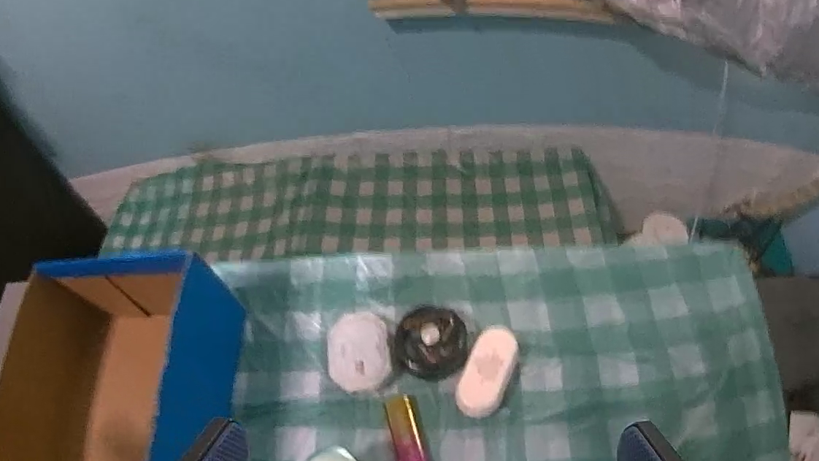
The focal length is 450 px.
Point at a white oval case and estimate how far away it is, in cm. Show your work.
Location: (486, 372)
Endpoints: (469, 416), (507, 328)
Span in the image = sqrt((507 - 469)^2 + (416 - 328)^2) = 96 px
Actual span: about 7.5 cm
Depth = focal length * actual span / span in the image = 450 * 7.5 / 96 = 35.2 cm
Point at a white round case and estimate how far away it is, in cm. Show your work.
Location: (358, 351)
Endpoints: (327, 355), (389, 349)
Span in the image = sqrt((389 - 327)^2 + (355 - 349)^2) = 62 px
Actual span: about 5.1 cm
Depth = focal length * actual span / span in the image = 450 * 5.1 / 62 = 37.0 cm
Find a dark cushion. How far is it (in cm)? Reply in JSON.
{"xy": [807, 329], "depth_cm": 77.6}
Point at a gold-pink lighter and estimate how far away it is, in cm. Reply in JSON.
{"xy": [409, 446], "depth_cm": 33.1}
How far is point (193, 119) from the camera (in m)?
0.850
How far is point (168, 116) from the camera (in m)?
0.834
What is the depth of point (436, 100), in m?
0.827
